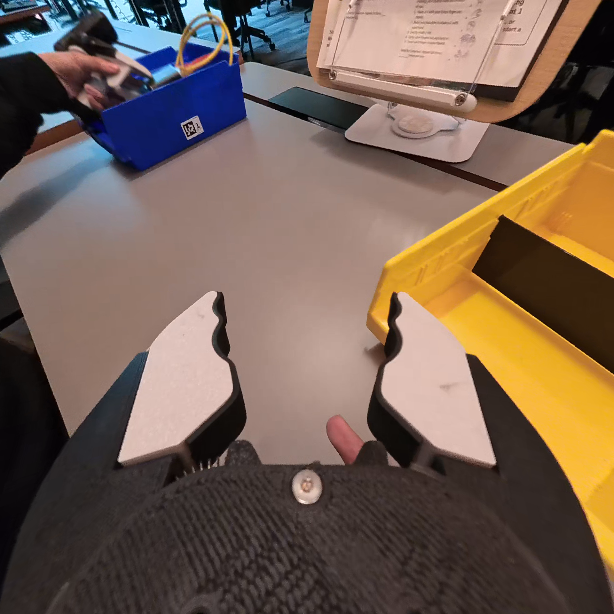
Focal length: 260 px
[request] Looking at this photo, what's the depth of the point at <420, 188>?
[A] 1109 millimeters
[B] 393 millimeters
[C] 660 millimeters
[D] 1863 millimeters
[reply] B
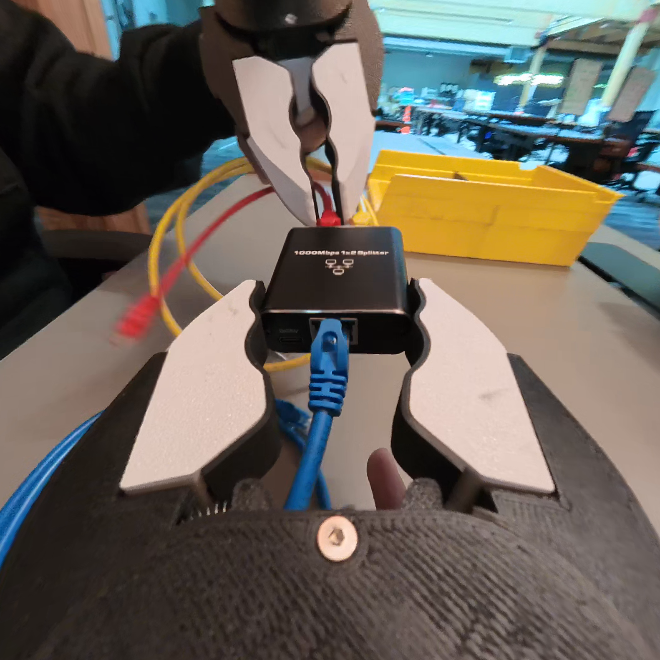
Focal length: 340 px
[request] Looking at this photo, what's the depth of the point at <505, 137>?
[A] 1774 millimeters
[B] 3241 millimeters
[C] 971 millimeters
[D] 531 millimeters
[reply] B
